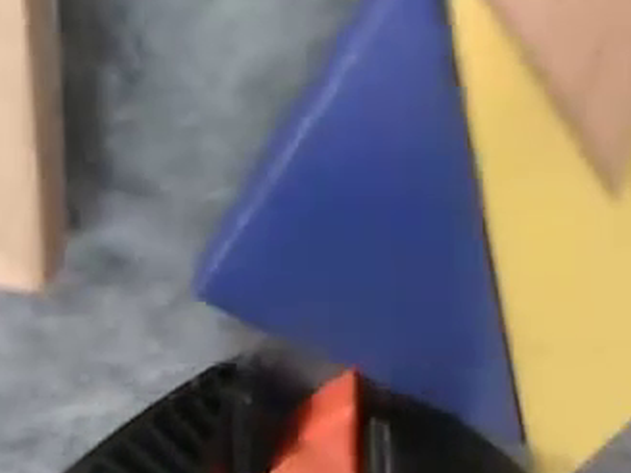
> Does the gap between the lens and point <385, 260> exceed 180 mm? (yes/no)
no
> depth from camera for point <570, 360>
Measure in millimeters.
roughly 109 mm
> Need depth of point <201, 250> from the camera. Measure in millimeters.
roughly 107 mm
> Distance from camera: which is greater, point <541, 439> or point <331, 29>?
point <541, 439>
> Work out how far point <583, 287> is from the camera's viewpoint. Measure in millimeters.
roughly 102 mm
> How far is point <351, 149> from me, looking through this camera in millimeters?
roughly 93 mm
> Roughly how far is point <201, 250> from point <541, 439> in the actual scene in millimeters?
roughly 53 mm
